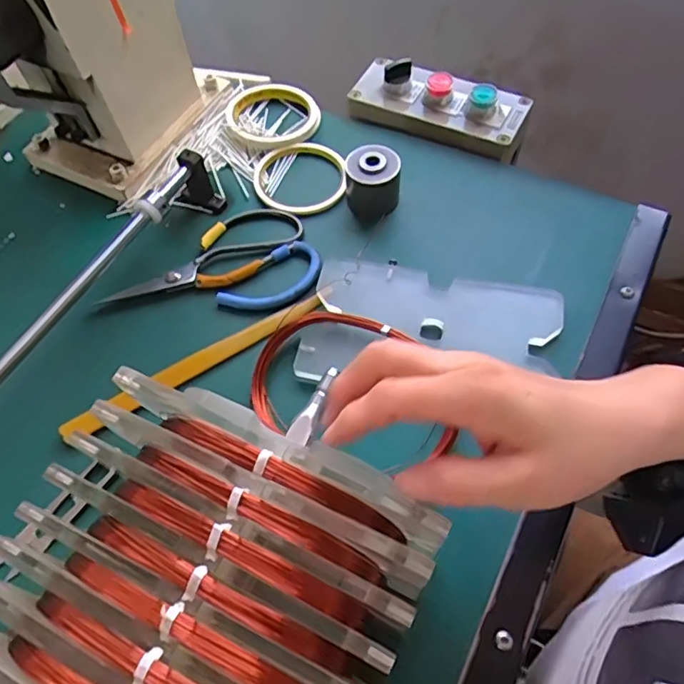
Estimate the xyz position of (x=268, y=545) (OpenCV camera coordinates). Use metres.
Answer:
(-0.035, 0.095, 0.259)

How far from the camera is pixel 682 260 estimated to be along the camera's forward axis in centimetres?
125.0

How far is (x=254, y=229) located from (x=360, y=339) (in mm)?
151

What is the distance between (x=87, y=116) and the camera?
1.639ft

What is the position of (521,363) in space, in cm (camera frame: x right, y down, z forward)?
(13.5, 1.6, 41.8)

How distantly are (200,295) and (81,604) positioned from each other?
266 millimetres

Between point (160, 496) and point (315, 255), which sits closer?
point (160, 496)

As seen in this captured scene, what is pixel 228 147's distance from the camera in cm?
54.9

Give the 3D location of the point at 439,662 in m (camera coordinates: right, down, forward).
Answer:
(0.057, 0.186, 0.322)

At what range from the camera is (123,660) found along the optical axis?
238 mm

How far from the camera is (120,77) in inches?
18.68

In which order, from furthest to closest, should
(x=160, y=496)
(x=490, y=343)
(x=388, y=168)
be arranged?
(x=388, y=168)
(x=490, y=343)
(x=160, y=496)

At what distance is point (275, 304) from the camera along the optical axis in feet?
1.481

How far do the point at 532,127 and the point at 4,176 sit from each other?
914 mm

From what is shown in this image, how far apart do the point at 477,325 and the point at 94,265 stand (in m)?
0.309

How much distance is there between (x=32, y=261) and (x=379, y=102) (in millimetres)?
371

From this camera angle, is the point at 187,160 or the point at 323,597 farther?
the point at 187,160

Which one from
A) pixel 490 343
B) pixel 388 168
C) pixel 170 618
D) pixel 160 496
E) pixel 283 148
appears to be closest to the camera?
pixel 170 618

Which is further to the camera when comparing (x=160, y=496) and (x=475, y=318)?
(x=475, y=318)

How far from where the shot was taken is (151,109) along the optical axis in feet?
1.691

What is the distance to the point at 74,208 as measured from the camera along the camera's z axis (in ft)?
1.729

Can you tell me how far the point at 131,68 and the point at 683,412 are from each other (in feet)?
1.606

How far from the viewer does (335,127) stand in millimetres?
586
